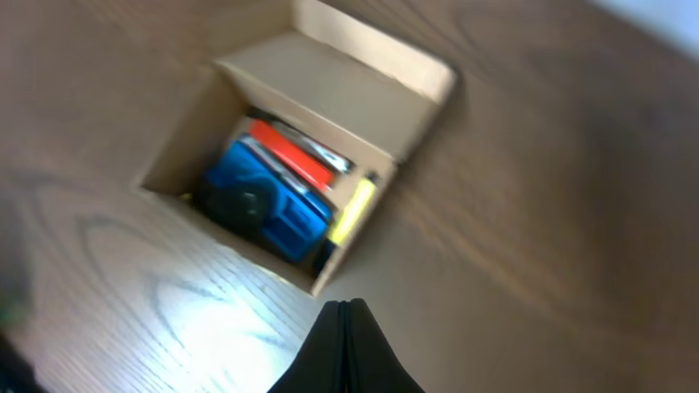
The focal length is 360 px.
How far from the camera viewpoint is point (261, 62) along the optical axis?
34.3 centimetres

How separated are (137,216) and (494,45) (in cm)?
46.5

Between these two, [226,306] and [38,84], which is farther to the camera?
[38,84]

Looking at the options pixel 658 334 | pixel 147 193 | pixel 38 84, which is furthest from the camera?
pixel 38 84

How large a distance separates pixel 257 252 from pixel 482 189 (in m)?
0.250

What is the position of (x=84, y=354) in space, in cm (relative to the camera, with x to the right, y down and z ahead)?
(-29.4, 17.9, 39.4)

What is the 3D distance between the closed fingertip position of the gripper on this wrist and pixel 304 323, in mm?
311

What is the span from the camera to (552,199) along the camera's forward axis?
0.386 m

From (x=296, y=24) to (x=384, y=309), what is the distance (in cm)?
35.2

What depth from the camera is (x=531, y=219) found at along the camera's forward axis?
38.4cm

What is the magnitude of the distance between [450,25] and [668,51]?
0.247m

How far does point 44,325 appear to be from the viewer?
401mm

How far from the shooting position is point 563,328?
36.7 centimetres

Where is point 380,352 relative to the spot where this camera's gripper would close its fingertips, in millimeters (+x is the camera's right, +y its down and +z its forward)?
(7, -6, -29)

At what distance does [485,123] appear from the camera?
402 mm

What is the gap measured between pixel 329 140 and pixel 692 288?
40.7 centimetres

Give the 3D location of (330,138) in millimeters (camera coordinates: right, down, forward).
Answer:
(-16, -57, 358)

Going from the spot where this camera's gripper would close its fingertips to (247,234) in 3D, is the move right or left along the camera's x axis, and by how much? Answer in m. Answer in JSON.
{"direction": "left", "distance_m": 0.102}

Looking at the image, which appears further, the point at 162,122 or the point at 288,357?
the point at 162,122

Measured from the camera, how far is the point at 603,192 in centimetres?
38.4

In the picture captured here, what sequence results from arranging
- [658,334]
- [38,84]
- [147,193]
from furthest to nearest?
[38,84] → [658,334] → [147,193]

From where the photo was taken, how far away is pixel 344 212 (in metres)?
0.393

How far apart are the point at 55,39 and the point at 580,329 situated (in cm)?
71.1

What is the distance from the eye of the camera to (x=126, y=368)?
0.389m

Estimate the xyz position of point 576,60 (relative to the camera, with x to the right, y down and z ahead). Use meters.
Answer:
(0.266, -0.156, 0.406)

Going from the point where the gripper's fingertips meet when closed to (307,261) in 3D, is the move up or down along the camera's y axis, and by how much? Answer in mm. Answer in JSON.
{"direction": "down", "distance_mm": 37}

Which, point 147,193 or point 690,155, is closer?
point 147,193
